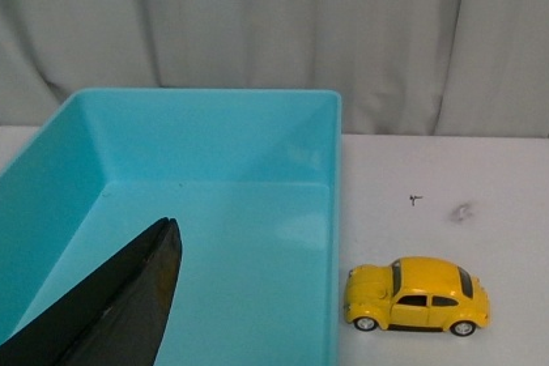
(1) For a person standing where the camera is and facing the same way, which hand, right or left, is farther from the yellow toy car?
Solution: left
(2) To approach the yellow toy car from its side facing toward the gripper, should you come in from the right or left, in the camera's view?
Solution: left
